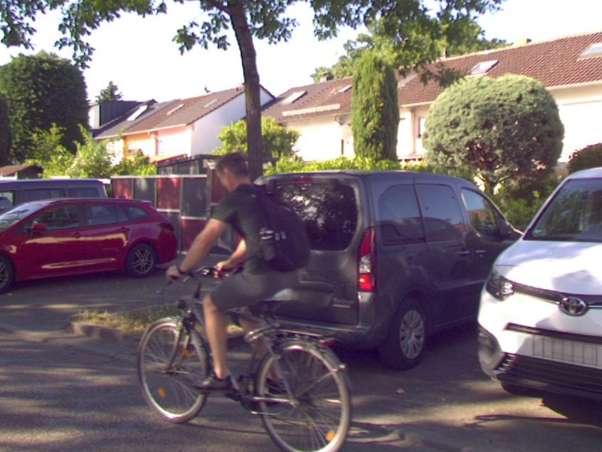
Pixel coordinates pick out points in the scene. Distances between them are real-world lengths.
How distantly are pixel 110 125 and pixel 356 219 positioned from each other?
54.8 meters

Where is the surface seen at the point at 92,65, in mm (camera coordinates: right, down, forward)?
(-2537, -1905, 8481)

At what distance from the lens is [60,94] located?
3465cm

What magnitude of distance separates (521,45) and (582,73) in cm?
804

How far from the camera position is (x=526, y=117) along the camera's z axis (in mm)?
18612

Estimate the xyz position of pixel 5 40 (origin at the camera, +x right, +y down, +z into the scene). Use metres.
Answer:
(-3.48, -2.13, 8.15)

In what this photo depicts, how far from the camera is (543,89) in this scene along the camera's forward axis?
1939 centimetres

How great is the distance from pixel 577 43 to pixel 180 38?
25739 millimetres

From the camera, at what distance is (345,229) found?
387 cm

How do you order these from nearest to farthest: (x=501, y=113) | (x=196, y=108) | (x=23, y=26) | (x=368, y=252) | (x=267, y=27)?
(x=368, y=252) → (x=23, y=26) → (x=267, y=27) → (x=501, y=113) → (x=196, y=108)

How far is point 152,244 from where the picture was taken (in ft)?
42.2

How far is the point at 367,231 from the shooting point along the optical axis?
13.1 feet

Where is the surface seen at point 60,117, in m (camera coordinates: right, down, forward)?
(-11.91, -5.23, 34.70)

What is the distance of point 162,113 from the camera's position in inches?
2097

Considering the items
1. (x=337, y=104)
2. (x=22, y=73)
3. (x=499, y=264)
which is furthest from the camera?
(x=337, y=104)

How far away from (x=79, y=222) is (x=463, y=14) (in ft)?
24.6

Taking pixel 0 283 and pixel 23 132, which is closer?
pixel 0 283

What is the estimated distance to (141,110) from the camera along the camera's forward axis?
56.8m

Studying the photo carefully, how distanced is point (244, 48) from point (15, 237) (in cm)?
493

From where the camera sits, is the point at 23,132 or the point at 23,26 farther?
the point at 23,132

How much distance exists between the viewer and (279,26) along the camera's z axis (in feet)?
30.9

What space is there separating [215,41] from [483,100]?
36.8ft

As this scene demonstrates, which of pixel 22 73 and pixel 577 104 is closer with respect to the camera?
pixel 577 104
